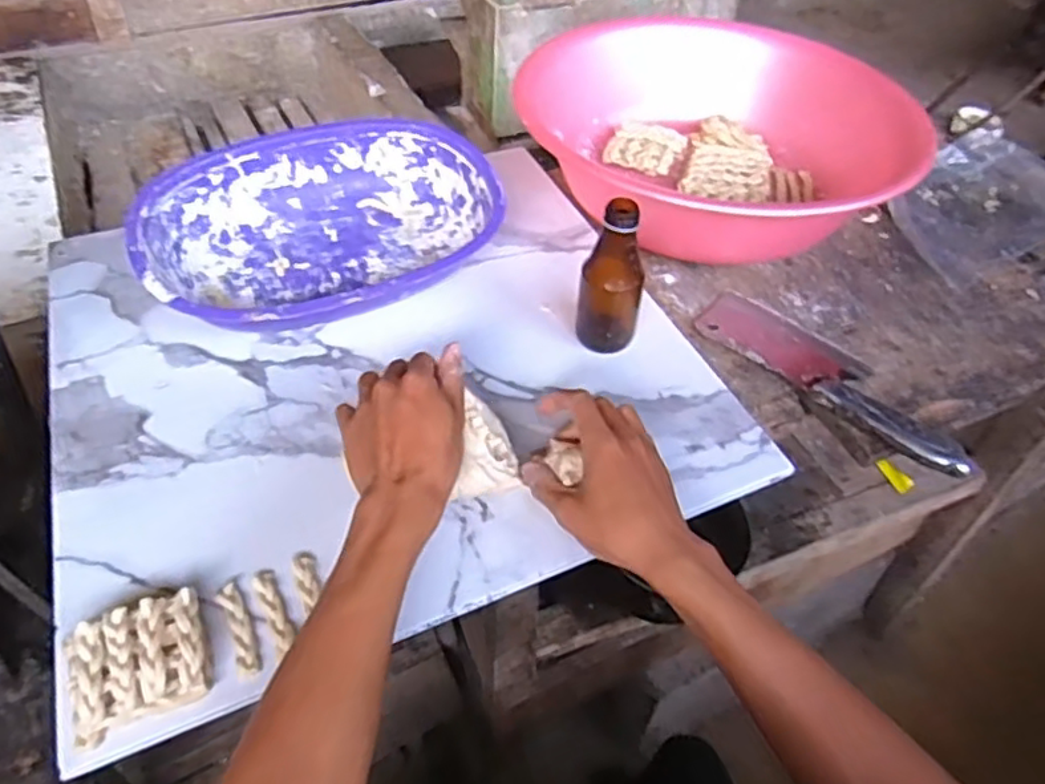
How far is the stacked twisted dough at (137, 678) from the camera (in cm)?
41.8
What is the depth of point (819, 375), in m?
0.62
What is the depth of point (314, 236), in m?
0.61
